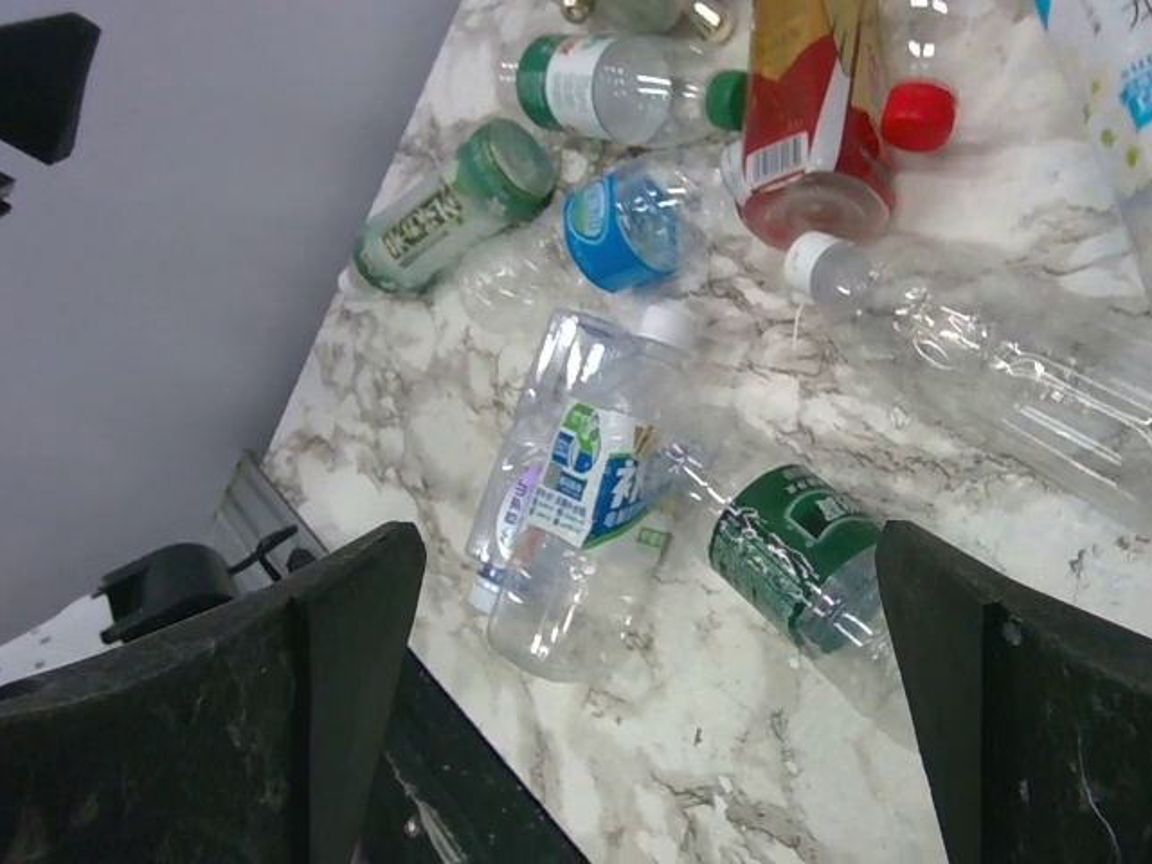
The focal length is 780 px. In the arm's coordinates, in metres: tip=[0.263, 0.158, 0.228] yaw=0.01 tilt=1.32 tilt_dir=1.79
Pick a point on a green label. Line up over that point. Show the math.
Green label: pixel (794, 530)
Going straight down, the gripper lands at: (1001, 633)
Offset right in the picture ≈ -0.056 m
Offset up in the picture ≈ 0.040 m
Picture right, in the arm's axes = (cos(yaw), sin(yaw)) = (cos(0.01), sin(0.01)) = (1.000, 0.010)
Picture up, in the arm's axes = (-sin(yaw), cos(yaw)) = (-0.010, 1.000)
Move = offset right × picture right + offset up × picture up = -0.056 × (1.000, 0.010) + 0.040 × (-0.010, 1.000) = (-0.056, 0.039) m
Goal = tip + move = (0.263, 0.158) + (-0.056, 0.039) = (0.207, 0.197) m
Distance to move = √((-0.056)² + 0.039²) = 0.068 m
Lined up before the move (within 0.02 m)? 0.068 ≥ 0.02, so no
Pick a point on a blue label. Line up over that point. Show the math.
Blue label: pixel (598, 242)
Going straight down, the gripper lands at: (1001, 633)
Offset right in the picture ≈ -0.170 m
Offset up in the picture ≈ 0.226 m
Picture right, in the arm's axes = (cos(yaw), sin(yaw)) = (cos(0.01), sin(0.01)) = (1.000, 0.010)
Picture up, in the arm's axes = (-sin(yaw), cos(yaw)) = (-0.010, 1.000)
Move = offset right × picture right + offset up × picture up = -0.170 × (1.000, 0.010) + 0.226 × (-0.010, 1.000) = (-0.172, 0.224) m
Goal = tip + move = (0.263, 0.158) + (-0.172, 0.224) = (0.091, 0.382) m
Distance to move = √((-0.172)² + 0.224²) = 0.282 m
Lined up before the move (within 0.02 m)? 0.282 ≥ 0.02, so no
